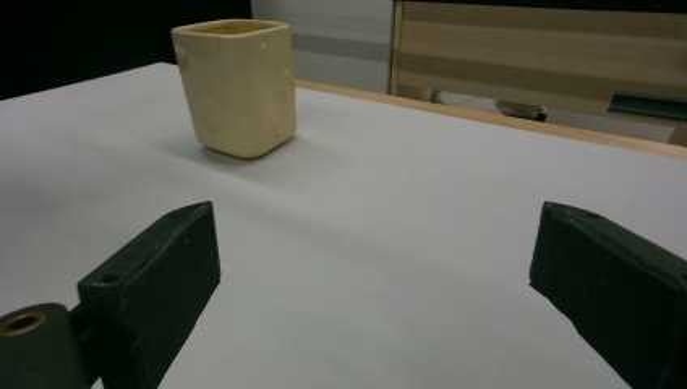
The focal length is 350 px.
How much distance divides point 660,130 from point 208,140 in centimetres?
171.6

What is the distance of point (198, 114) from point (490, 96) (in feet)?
4.33

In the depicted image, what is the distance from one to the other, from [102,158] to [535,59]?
1.36m

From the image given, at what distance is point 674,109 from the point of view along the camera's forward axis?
1.12m

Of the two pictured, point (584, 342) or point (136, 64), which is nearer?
point (584, 342)

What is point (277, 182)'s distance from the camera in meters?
0.30

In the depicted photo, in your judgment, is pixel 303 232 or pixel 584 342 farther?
pixel 303 232

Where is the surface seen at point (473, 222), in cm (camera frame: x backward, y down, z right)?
(-25.1, 2.1, 9.3)

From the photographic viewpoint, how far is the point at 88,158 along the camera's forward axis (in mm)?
337

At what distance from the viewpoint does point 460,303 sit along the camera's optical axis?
0.628ft

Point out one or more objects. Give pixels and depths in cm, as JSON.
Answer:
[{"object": "cup", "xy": [234, 86], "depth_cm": 28.5}]

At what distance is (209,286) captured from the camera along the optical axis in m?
0.09

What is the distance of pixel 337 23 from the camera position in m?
1.51

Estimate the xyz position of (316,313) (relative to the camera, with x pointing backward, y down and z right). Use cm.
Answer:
(-18.6, 6.3, -1.4)

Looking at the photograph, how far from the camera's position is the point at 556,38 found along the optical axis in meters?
1.17

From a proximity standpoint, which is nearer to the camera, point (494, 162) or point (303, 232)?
point (303, 232)

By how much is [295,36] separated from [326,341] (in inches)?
66.50

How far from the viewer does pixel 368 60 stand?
1516mm
